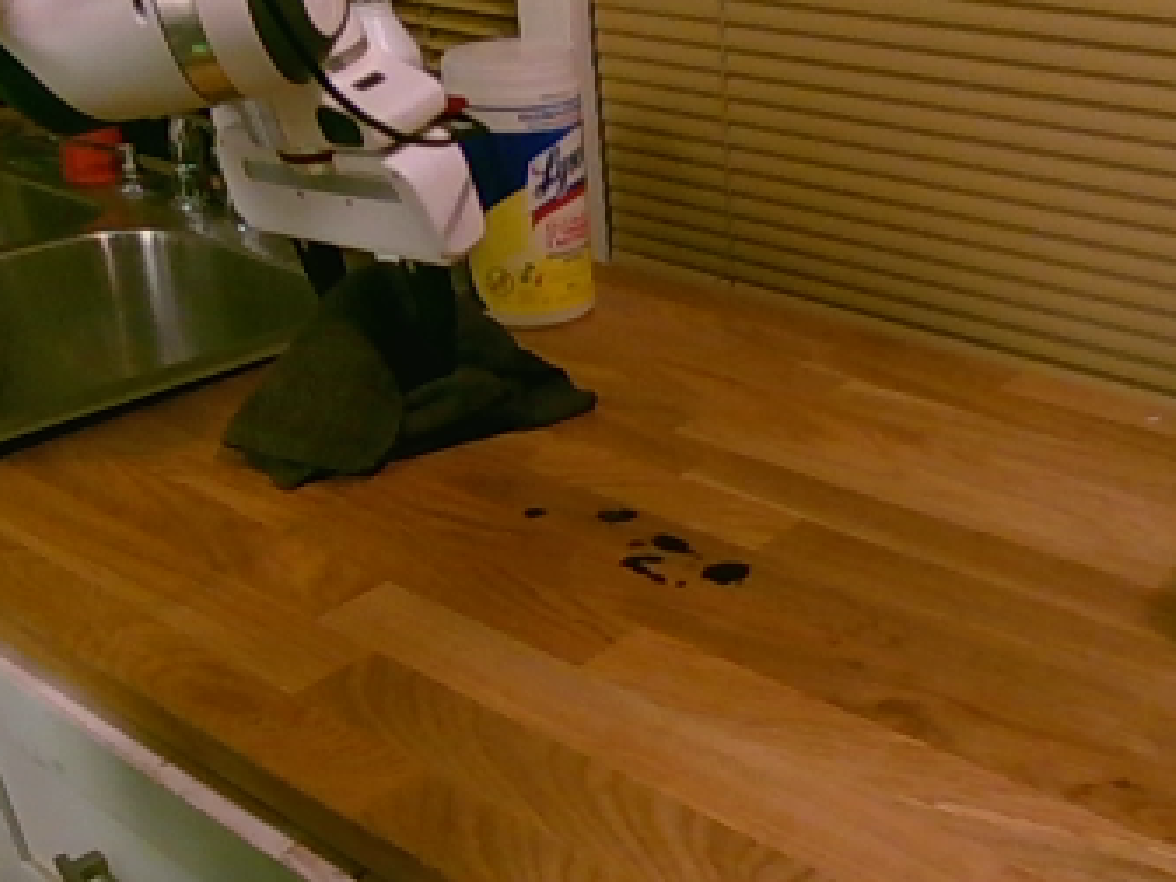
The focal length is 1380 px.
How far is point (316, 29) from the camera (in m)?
0.713
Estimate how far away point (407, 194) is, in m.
0.814
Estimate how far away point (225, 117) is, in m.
0.896
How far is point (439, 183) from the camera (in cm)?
82.0
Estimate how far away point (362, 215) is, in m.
0.860
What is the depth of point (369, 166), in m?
0.812
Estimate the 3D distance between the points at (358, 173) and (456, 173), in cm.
6.1
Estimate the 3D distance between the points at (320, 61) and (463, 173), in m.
0.121
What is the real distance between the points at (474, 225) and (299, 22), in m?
0.169
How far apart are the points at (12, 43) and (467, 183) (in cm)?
24.6
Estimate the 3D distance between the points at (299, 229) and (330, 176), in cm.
6.3
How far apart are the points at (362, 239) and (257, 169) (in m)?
0.091
